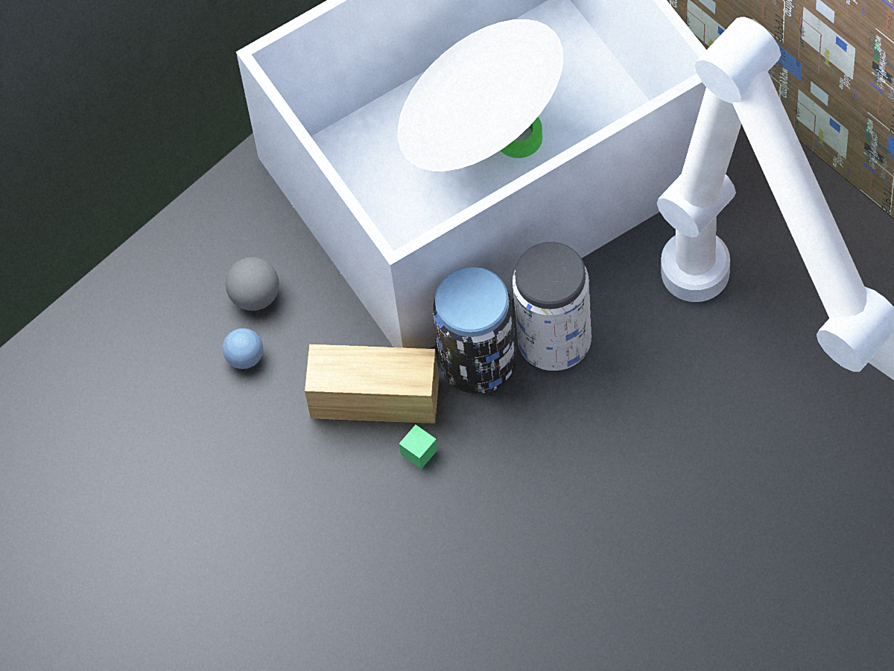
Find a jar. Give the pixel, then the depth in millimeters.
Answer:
[552,306], 3588 millimeters

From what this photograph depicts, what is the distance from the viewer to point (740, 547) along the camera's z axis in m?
3.62

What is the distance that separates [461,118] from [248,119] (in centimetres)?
77.6

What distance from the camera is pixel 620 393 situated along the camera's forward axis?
3.70 m

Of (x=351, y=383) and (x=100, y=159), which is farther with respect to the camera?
(x=100, y=159)

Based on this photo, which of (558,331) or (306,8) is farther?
(306,8)

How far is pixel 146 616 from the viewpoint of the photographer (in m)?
3.62

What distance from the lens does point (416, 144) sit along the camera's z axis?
146.52 inches

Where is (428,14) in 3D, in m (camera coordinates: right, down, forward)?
(-0.020, -0.343, 3.797)

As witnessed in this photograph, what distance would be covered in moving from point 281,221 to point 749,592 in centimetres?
65.7

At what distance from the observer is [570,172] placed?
3602 mm

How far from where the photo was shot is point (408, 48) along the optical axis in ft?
12.57

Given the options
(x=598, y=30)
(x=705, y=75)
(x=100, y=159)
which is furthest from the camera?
(x=100, y=159)

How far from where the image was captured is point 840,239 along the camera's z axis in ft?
10.94

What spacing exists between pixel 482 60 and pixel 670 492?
1.653 feet

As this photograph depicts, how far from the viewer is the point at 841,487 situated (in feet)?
11.94

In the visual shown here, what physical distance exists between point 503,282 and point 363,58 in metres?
0.34

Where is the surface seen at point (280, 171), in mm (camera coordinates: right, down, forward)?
(-178, -175, 3783)
